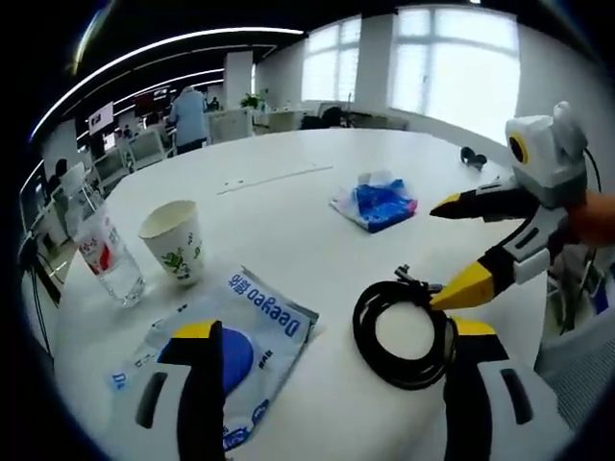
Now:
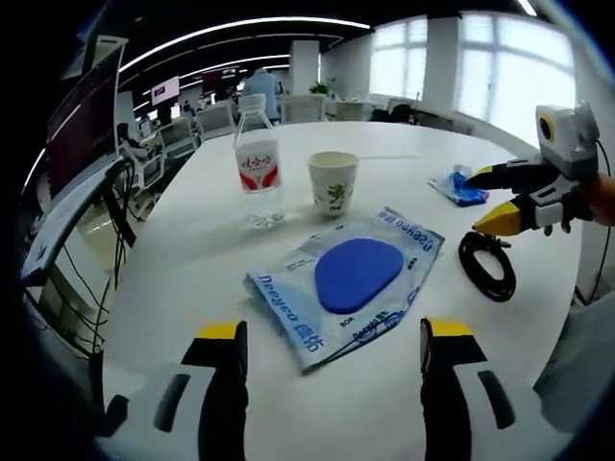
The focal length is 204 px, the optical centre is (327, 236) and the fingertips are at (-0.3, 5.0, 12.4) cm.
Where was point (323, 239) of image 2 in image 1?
[163, 327]
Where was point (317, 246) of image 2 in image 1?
[159, 336]
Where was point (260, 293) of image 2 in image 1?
[115, 396]
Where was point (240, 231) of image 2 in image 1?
[113, 310]
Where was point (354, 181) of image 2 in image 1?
[194, 240]
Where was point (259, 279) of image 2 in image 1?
[114, 378]
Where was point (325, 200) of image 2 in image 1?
[168, 270]
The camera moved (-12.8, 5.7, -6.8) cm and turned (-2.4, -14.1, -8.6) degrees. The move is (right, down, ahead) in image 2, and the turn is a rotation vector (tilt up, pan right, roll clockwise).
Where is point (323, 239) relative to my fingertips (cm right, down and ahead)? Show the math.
In image 1: (163, 327)
Lens distortion: too large to triangulate
Depth ~ 24.2 cm
Right of the camera = (x - centre x) * depth / focal length = (323 - 327) * 24.2 / 204 = -0.5 cm
Down from the camera = (y - centre y) * depth / focal length = (239 - 236) * 24.2 / 204 = 0.4 cm
Offset = (right, down, depth) - fingertips = (-0.5, 0.4, 24.2) - (-0.3, 5.0, 12.4) = (-0.2, -4.6, 11.8) cm
Would the fingertips close on that exact spot? no
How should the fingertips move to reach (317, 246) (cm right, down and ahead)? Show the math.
In image 1: (159, 336)
Lens distortion: too large to triangulate
Depth ~ 23.6 cm
Right of the camera = (x - centre x) * depth / focal length = (317 - 327) * 23.6 / 204 = -1.2 cm
Down from the camera = (y - centre y) * depth / focal length = (246 - 236) * 23.6 / 204 = 1.2 cm
Offset = (right, down, depth) - fingertips = (-1.2, 1.2, 23.6) - (-0.3, 5.0, 12.4) = (-0.9, -3.8, 11.2) cm
Would the fingertips close on that exact spot? no
